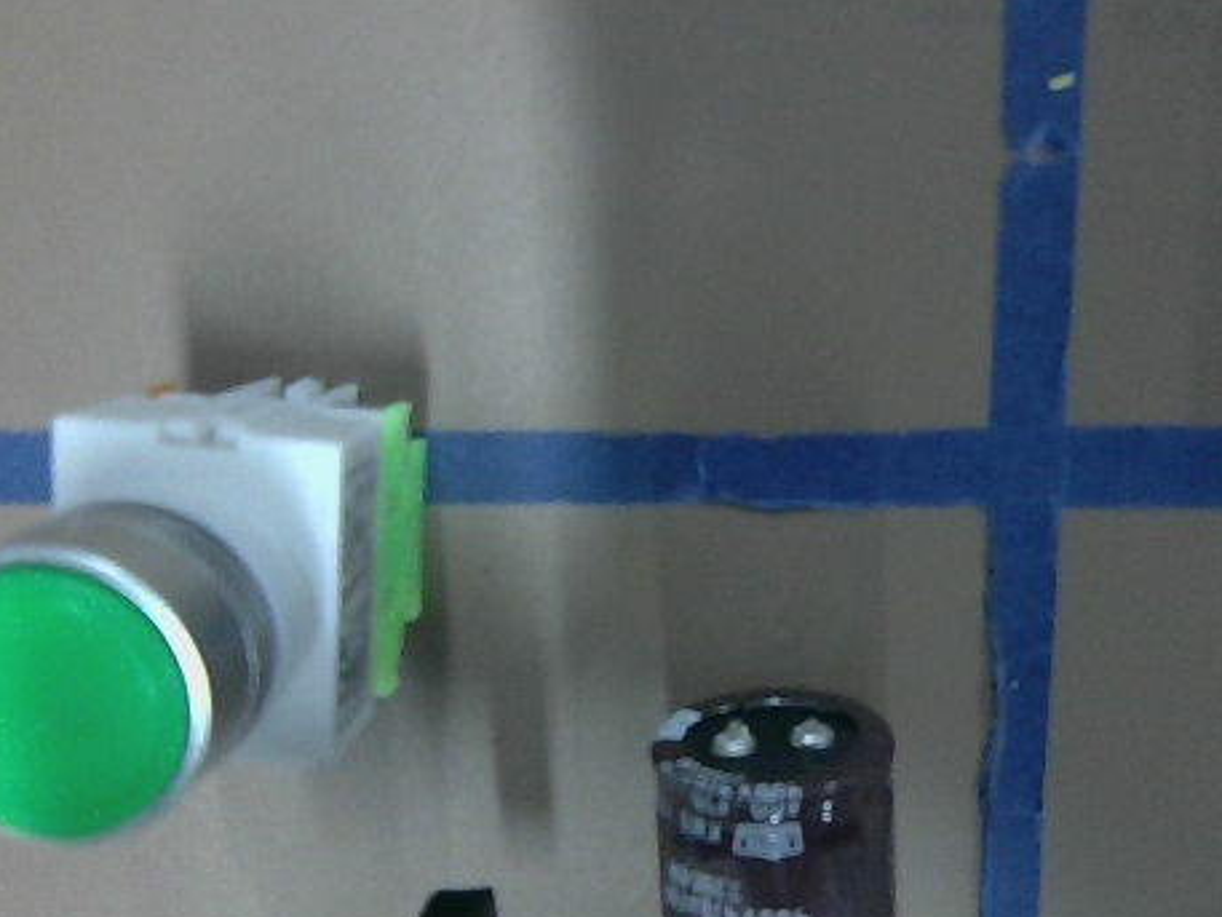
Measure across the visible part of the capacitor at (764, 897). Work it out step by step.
Actual size ≈ 2.8 cm
Endpoints: (661, 900), (891, 895)
Size in pixels = √((891 − 661)² + (900 − 895)²) = 230 px
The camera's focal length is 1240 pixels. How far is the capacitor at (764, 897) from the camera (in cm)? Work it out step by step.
Depth = focal length × actual size ÷ size in pixels = 1240 × 2.8 ÷ 230 = 15.1 cm
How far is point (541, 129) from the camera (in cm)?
15.2
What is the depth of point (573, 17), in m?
0.15
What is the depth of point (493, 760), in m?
0.17
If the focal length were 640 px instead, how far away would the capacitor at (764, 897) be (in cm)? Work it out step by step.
Depth = focal length × actual size ÷ size in pixels = 640 × 2.8 ÷ 230 = 7.8 cm
